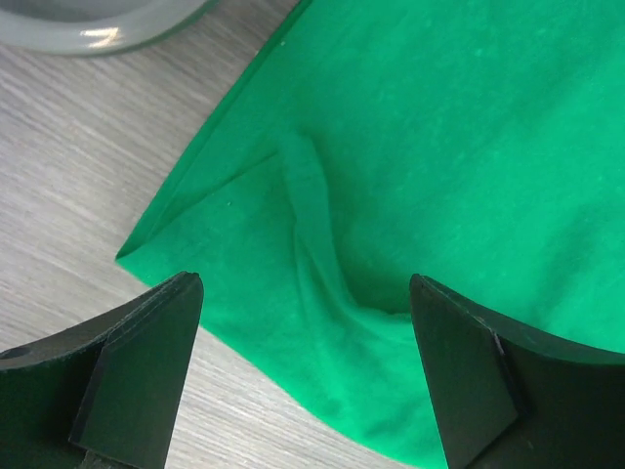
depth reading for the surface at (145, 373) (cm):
9.8
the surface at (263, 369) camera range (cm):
21.1
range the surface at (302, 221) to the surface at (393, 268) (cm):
5.5
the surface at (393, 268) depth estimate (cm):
20.3
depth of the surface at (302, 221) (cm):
18.7
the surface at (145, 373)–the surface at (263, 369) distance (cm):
12.0
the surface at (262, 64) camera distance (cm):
17.1
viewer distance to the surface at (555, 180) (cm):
19.7
